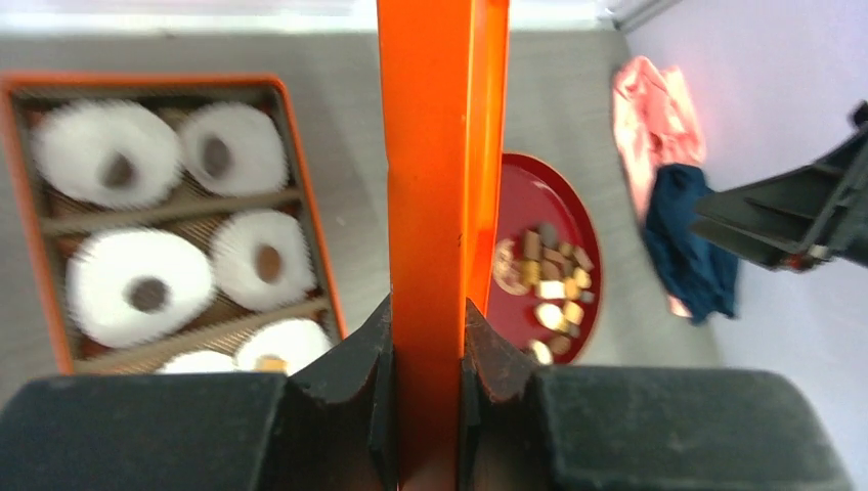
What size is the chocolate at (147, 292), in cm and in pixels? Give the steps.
Physical size ≈ 2.8 cm
Endpoints: (147, 277), (147, 312)
Apparent size = 312 - 277 = 35 px
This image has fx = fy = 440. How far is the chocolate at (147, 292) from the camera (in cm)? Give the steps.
Depth = focal length · physical size / apparent size = 440 · 2.8 / 35 = 35.2 cm
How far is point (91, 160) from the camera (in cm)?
34.7
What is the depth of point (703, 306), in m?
0.755
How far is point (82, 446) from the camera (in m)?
0.031
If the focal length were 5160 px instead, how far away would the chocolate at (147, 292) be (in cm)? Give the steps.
Depth = focal length · physical size / apparent size = 5160 · 2.8 / 35 = 412.8 cm
